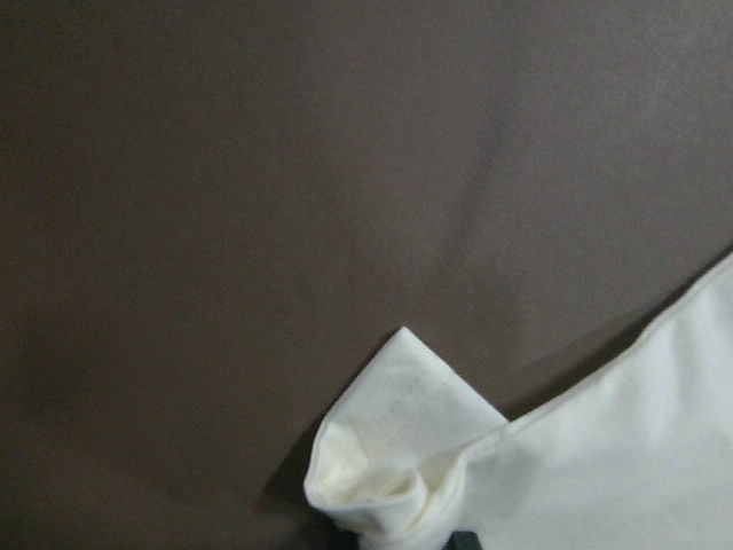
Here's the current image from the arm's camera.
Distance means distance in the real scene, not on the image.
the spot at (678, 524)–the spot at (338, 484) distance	10.3 cm.
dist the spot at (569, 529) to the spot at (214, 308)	12.0 cm.
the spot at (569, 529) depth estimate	15.5 cm.
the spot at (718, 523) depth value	16.1 cm.
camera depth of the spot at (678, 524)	15.8 cm.
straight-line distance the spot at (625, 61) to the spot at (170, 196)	13.4 cm.
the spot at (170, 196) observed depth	14.4 cm.
